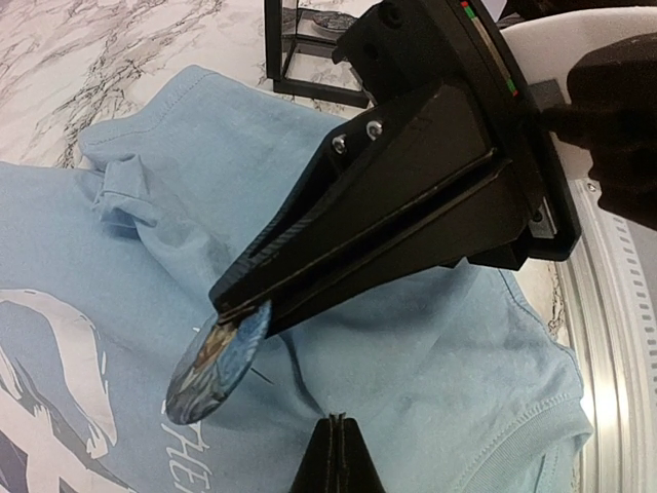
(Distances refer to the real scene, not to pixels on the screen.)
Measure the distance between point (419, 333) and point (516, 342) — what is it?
0.06 meters

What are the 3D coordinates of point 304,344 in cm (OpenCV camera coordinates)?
(-1.1, 3.4, 12.5)

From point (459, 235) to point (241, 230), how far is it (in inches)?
4.34

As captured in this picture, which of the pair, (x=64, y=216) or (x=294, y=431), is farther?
(x=64, y=216)

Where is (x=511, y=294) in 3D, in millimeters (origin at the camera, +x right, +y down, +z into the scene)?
(100, 23, 178)

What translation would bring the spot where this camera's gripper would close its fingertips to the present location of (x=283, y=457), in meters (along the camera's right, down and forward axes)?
(-0.021, 0.026, 0.025)

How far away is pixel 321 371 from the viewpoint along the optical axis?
12.1 centimetres

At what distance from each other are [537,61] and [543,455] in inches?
6.98

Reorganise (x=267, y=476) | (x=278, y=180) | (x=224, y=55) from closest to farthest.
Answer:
(x=267, y=476) < (x=278, y=180) < (x=224, y=55)

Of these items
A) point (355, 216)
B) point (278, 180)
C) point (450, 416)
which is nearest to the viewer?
point (355, 216)

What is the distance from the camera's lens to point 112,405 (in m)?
0.11

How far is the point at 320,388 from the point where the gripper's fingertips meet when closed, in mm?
28

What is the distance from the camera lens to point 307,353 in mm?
123

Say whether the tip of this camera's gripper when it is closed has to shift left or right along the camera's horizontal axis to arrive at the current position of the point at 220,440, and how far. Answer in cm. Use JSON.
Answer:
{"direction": "left", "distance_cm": 4.4}

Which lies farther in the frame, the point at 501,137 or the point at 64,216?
the point at 64,216

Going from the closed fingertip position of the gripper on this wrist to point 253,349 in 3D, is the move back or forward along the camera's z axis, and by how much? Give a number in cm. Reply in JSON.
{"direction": "back", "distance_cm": 2.3}

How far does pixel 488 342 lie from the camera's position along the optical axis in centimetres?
15.8

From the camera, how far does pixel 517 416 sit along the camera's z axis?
0.14 meters

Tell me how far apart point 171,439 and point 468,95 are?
0.492 ft

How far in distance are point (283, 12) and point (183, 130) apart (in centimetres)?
9.8

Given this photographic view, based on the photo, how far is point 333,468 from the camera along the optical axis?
67 mm

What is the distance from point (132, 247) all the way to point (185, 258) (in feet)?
0.14

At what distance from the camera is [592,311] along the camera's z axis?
0.638 ft

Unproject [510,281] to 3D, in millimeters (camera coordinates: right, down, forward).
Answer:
(101, 16, 182)

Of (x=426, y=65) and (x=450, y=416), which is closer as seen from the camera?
(x=426, y=65)

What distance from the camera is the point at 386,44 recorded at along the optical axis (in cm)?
8.3

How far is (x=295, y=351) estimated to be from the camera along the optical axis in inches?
4.97
